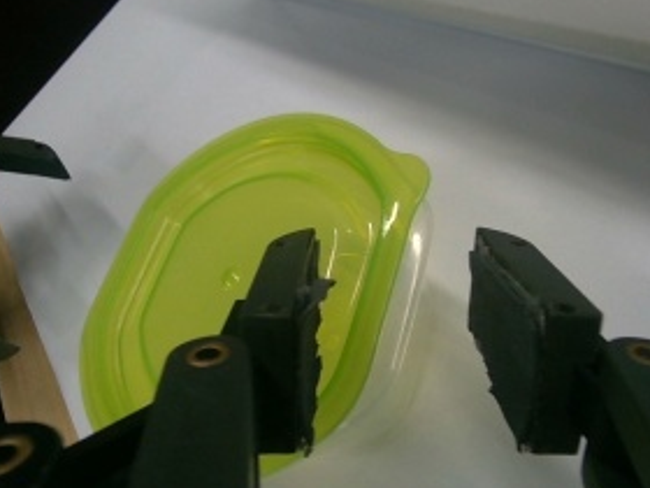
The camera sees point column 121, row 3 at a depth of 46cm.
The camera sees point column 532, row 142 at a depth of 18cm.
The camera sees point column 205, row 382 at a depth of 7cm.
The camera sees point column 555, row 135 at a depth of 17cm.
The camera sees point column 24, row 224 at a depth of 36cm.
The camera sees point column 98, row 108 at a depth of 38cm.
